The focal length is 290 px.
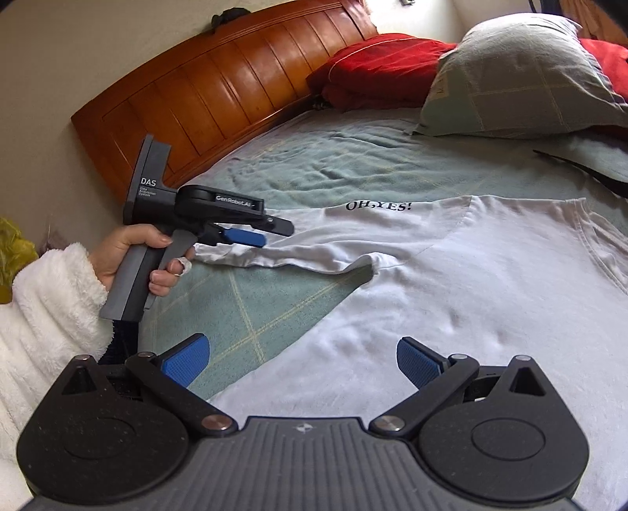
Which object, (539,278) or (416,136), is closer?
(539,278)

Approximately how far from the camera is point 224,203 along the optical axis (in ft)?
0.864

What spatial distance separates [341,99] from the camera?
0.867 meters

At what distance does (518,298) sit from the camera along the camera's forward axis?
18.6 cm

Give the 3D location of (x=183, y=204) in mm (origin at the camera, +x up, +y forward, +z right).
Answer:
(60, 251, -112)

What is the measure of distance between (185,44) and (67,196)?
0.810m

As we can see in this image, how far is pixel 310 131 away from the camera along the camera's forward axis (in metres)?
0.849

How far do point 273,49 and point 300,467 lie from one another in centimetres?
138.1

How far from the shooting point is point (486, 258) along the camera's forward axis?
231 millimetres

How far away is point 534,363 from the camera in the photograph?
70 mm

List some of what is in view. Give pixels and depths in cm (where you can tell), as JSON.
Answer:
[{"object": "wooden headboard", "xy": [220, 90], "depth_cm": 98.7}, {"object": "grey-green pillow", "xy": [522, 75]}, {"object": "white T-shirt", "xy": [451, 283], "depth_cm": 22.9}]

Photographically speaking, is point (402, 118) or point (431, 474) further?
point (402, 118)

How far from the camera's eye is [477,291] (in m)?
0.211

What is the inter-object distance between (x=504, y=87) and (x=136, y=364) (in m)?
0.573

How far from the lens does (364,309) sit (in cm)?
25.2

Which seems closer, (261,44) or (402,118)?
(402,118)

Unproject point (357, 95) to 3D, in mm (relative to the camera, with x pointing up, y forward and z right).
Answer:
(557, 808, 173)

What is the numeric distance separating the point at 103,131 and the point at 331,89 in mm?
882
